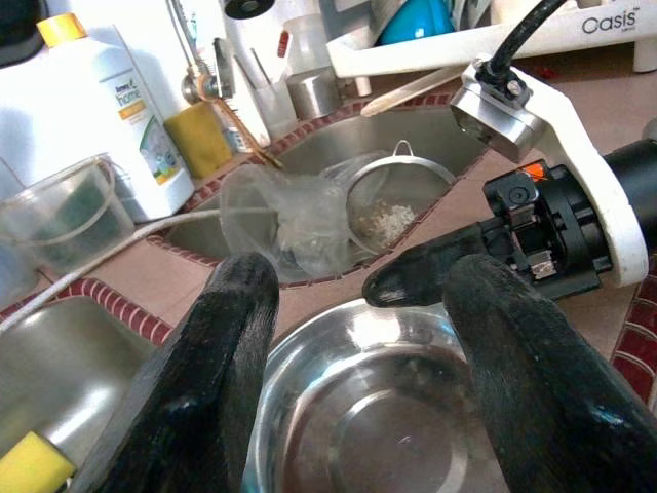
Estimate depth: pixel [114, 376].
460 mm
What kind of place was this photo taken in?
It looks like a kitchen counter with sinks set into it.
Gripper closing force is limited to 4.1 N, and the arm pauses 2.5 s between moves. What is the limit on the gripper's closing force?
The closing force is limited to 4.1 N.
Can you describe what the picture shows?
Dark gripper fingers reach over a shiny metal bowl, with another robot gripper to the right and sinks, a strainer, a white bottle and sponges around them.
please estimate depth for the bowl at [381, 411]
202 mm
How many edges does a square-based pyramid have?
Eight edges
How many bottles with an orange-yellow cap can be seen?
Just one
